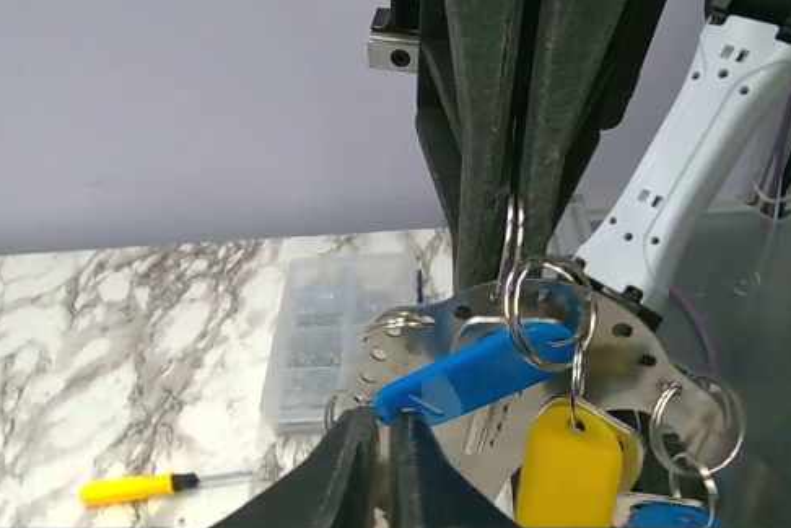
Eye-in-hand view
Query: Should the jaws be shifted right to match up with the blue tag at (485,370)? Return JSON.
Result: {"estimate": true}
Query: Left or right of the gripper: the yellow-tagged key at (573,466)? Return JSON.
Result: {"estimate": "right"}
